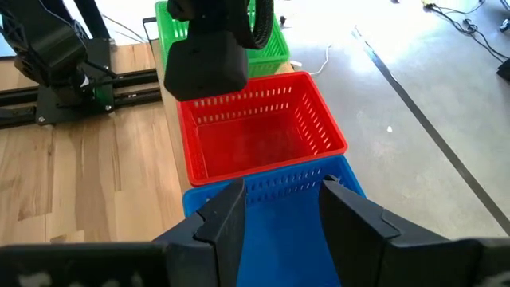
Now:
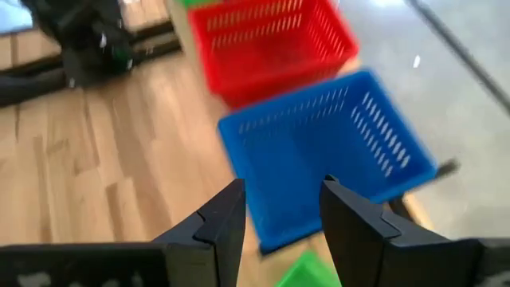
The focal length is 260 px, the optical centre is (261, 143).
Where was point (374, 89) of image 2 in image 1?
[344, 171]
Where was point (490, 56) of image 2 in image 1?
[453, 131]
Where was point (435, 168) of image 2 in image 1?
hidden
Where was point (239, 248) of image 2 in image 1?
on the gripper
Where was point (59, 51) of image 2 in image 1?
[36, 86]
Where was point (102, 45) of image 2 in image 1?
[83, 85]
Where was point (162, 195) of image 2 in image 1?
hidden
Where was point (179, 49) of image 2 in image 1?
[161, 100]
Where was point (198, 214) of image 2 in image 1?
on the gripper
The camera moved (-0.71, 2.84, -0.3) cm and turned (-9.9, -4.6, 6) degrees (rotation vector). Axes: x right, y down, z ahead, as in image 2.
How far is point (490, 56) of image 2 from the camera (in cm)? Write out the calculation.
Same point in image 1: (453, 131)
Lens distortion: small
Without the rotation = (453, 131) rotated by (9.9, 4.6, -6) degrees = (489, 59)
Parallax in y = 59 − 56 = 3 px, too small to triangulate
Depth ≈ 161.5 cm
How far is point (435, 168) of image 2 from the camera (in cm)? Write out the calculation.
Same point in image 1: hidden, so can't triangulate
Depth ≈ 21.0 cm
